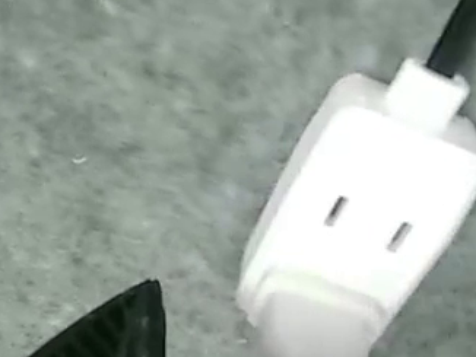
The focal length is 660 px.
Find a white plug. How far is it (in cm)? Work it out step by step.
Location: (384, 177)
Edges: (261, 217), (406, 298)
Apparent size = sqrt((406 - 261)^2 + (298 - 217)^2) = 166 px
Real size ≈ 3.0 cm
Depth = focal length * real size / apparent size = 660 * 3.0 / 166 = 11.9 cm
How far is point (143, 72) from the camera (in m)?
0.130
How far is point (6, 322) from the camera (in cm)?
17.8
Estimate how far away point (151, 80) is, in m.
0.130
